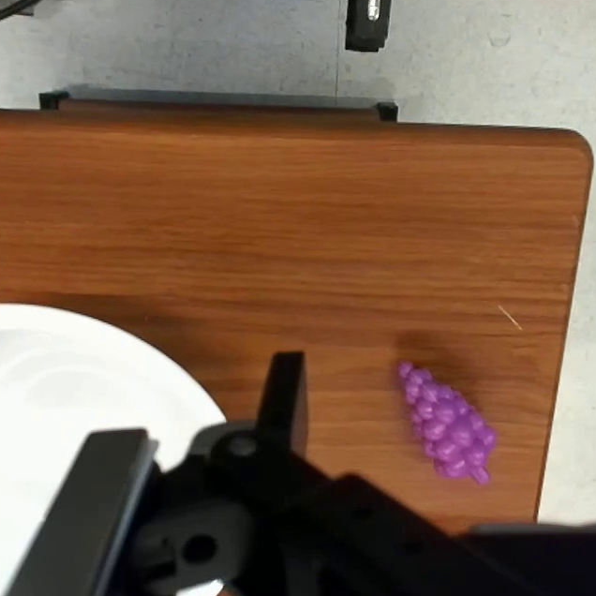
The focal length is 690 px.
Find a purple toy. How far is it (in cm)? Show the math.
Pixel: (453, 430)
Edge pixels: (411, 364), (484, 483)
Size in the image = √((484 - 411)² + (483 - 364)²) = 140 px
Physical size ≈ 8.3 cm
Depth = focal length · physical size / size in the image = 690 · 8.3 / 140 = 40.9 cm
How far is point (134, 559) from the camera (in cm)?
9.8
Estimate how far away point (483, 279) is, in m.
0.393
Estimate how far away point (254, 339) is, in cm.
40.0
